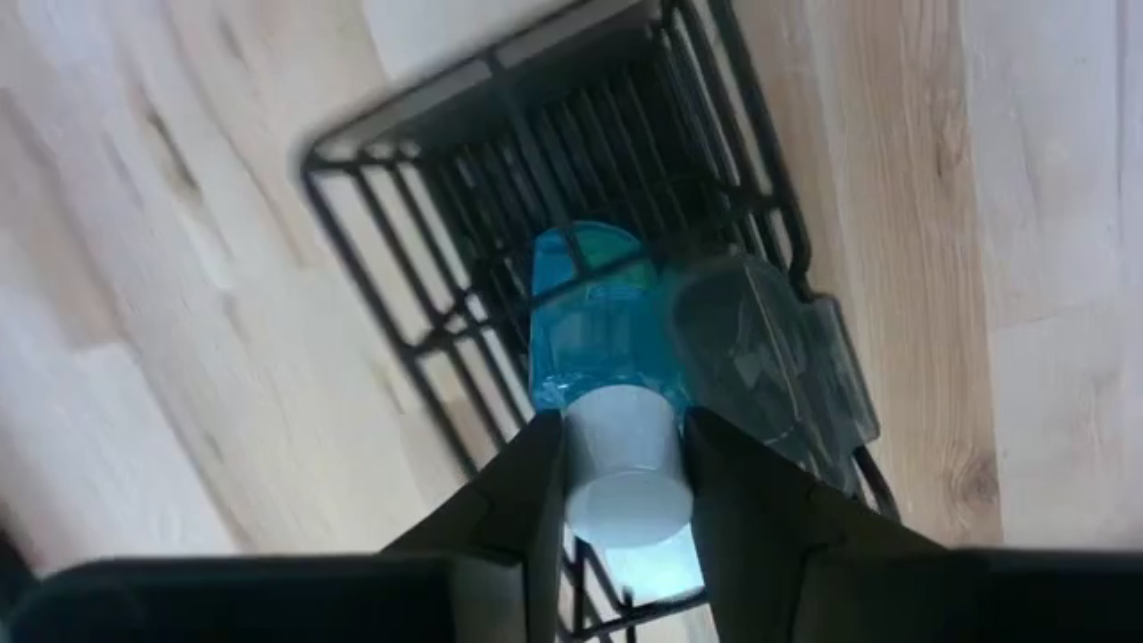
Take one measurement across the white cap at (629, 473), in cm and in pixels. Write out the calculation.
Physical span ≈ 2.7 cm
Edge pixels: (629, 386), (629, 547)
Apparent span = 547 - 386 = 161 px
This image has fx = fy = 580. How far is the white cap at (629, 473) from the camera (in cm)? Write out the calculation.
Distance = focal length * physical span / apparent span = 580 * 2.7 / 161 = 9.7 cm
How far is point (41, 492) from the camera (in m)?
0.239
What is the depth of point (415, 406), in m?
0.220
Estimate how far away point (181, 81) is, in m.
0.189
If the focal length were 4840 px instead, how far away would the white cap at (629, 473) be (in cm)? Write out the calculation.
Distance = focal length * physical span / apparent span = 4840 * 2.7 / 161 = 81.2 cm
